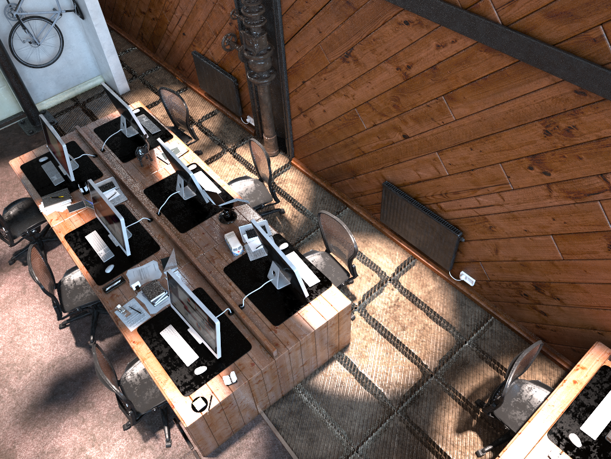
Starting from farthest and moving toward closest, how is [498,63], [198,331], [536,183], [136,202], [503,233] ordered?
1. [136,202]
2. [503,233]
3. [198,331]
4. [536,183]
5. [498,63]

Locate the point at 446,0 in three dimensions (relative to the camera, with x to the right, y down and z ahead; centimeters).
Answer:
(103, -167, 387)

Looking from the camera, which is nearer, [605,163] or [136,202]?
[605,163]

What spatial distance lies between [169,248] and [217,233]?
50 cm

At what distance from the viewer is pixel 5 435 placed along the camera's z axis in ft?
16.0

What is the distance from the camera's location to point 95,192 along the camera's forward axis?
5110mm

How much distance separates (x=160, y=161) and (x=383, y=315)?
3082 millimetres

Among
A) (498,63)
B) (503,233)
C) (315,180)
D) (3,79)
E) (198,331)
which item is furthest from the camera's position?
(3,79)

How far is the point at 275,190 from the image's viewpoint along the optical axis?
6.78m

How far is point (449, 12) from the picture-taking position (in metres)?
3.84

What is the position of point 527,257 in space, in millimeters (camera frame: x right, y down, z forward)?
(1960, 250, 4665)

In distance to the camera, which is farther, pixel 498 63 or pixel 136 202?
pixel 136 202

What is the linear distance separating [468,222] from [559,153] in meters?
1.33

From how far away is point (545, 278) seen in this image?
4.64m

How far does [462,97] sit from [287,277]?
2.09 metres

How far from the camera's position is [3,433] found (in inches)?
193

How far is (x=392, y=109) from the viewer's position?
4985 mm

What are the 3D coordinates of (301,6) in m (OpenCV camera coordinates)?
(-0.04, -2.19, 5.19)

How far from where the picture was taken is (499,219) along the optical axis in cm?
467

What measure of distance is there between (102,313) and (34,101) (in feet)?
13.8

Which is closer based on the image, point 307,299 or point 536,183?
point 536,183

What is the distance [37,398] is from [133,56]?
605cm

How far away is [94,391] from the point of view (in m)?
5.12
